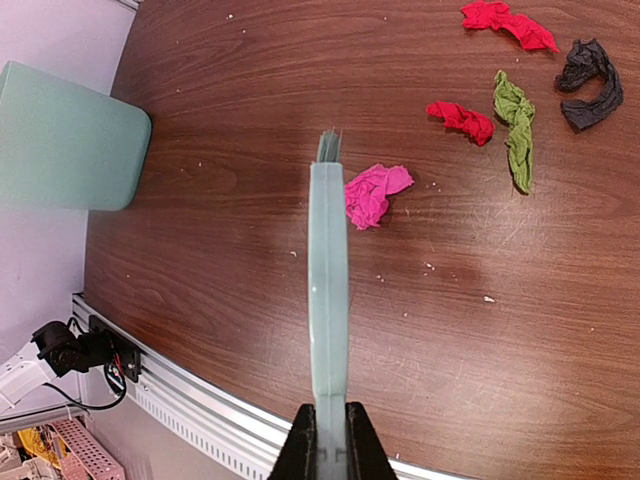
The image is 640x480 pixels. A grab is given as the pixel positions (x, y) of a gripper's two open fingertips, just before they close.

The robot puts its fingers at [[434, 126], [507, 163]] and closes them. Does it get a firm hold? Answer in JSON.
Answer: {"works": false, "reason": "slips"}

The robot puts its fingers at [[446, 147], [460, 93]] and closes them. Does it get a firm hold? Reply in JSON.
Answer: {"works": true}

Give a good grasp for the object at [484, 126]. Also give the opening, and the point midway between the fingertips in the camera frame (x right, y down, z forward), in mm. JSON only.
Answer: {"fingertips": [[450, 145], [471, 101]], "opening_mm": 47, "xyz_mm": [122, -103, 275]}

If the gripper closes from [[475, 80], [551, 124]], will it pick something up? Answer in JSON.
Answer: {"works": true}

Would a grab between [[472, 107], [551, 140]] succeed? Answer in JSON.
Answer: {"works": false, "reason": "blocked"}

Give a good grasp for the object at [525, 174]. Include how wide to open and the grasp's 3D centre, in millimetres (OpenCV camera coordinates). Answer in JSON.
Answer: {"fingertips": [[478, 93], [549, 162]], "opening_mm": 89, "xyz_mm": [164, -97, 252]}

